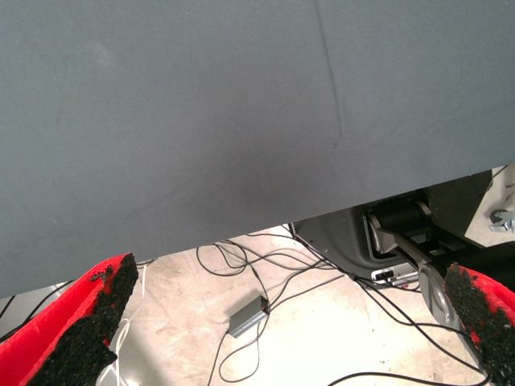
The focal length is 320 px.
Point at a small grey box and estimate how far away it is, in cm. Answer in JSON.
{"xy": [248, 315], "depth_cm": 162.2}
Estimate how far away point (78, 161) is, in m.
0.286
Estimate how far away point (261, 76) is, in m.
0.263
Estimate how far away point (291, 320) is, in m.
1.712
